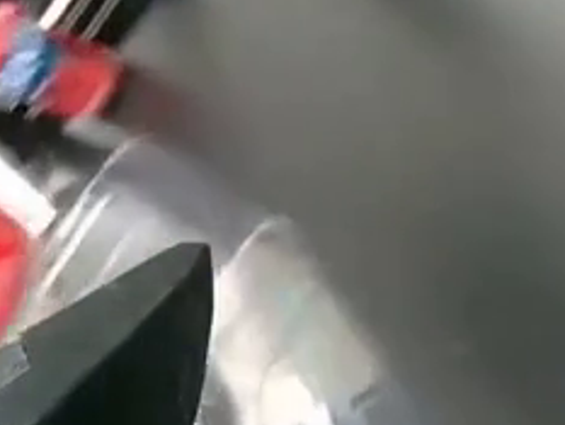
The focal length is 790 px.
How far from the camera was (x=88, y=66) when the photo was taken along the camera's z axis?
0.689m

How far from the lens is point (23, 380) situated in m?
0.071

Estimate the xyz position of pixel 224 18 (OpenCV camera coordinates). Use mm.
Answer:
(-45, -153, 614)

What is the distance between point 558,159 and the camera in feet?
1.157

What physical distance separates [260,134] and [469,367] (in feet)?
0.770

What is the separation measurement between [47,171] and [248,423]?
41.0 centimetres

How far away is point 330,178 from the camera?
0.466 metres

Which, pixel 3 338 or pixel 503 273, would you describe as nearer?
pixel 3 338

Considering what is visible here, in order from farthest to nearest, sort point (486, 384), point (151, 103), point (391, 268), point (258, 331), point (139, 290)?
point (151, 103)
point (258, 331)
point (391, 268)
point (486, 384)
point (139, 290)

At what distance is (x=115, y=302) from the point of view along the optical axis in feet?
0.287

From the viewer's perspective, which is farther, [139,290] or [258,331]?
[258,331]

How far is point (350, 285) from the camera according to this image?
429mm

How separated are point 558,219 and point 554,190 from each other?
0.014 meters

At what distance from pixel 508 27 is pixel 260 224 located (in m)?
0.198

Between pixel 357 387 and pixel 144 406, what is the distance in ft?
1.086

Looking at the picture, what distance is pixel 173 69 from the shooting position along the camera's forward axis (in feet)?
2.140

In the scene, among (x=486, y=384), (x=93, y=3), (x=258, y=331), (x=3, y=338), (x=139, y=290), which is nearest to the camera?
(x=139, y=290)

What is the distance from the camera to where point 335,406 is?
0.413 metres

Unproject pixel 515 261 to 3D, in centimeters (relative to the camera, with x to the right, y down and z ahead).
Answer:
(10.7, 2.2, 35.5)

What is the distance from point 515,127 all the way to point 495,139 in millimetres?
12

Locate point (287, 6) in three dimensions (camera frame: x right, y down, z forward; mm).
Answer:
(4, -148, 556)

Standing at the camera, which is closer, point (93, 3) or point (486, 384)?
point (486, 384)

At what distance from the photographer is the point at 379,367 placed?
398 mm
